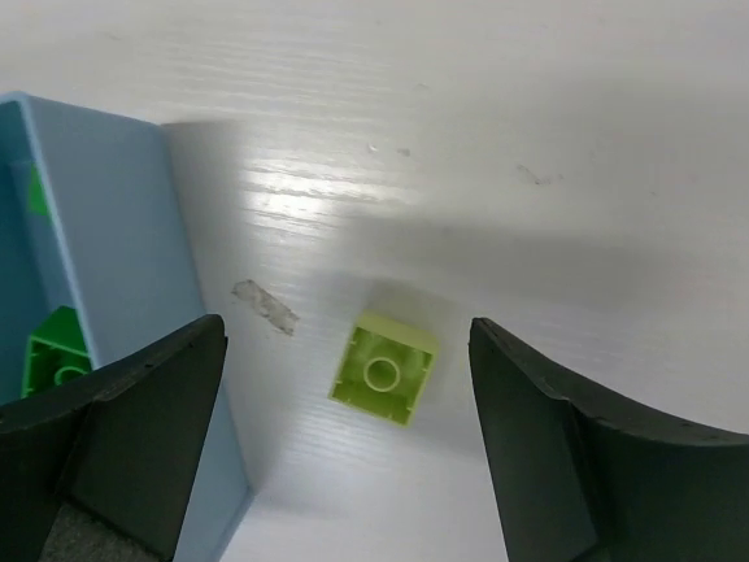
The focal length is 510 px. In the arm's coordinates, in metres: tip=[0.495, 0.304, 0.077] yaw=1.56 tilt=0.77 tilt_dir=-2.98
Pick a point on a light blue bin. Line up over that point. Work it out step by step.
Light blue bin: at (109, 255)
Going straight down, the gripper lands at: (373, 296)
Error right in the image ~ -0.073 m
Error up in the image ~ 0.020 m
Image right, in the arm's axes = (cos(yaw), sin(yaw)) = (cos(1.56), sin(1.56)) = (0.011, 1.000)
Image up, in the arm's axes = (-sin(yaw), cos(yaw)) = (-1.000, 0.011)
Move = error right * image right + error up * image up = -0.073 * (0.011, 1.000) + 0.020 * (-1.000, 0.011) = (-0.021, -0.073) m
Target = tip + move = (0.495, 0.304) + (-0.021, -0.073) = (0.474, 0.231) m
Distance to move = sqrt((-0.021)**2 + (-0.073)**2) = 0.076 m
Already lined up (within 0.02 m)? 0.076 >= 0.02, so no
